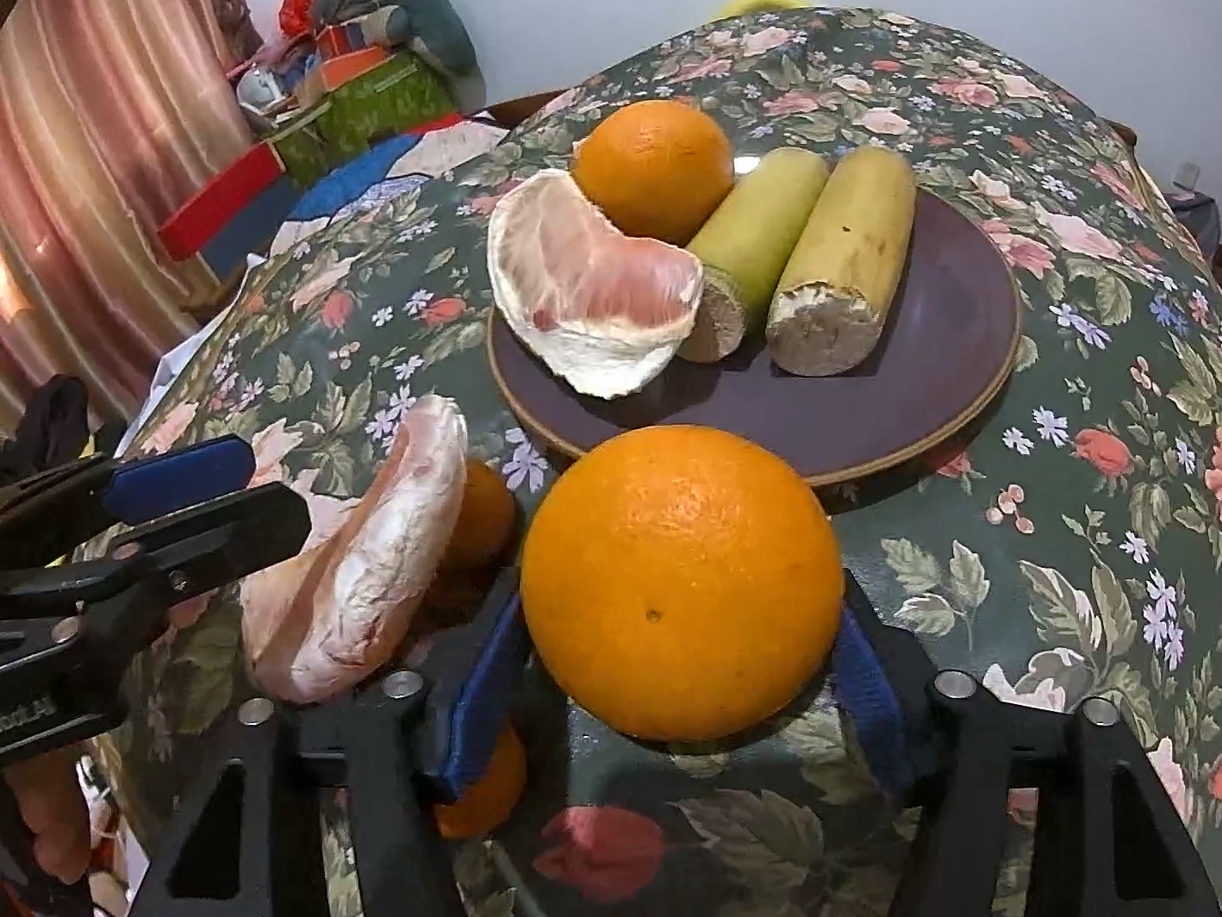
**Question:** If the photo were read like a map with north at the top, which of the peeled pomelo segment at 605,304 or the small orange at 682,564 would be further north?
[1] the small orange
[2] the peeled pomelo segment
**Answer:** 2

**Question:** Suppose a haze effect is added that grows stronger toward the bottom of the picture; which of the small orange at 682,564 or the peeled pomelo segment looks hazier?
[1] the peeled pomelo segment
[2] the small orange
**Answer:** 2

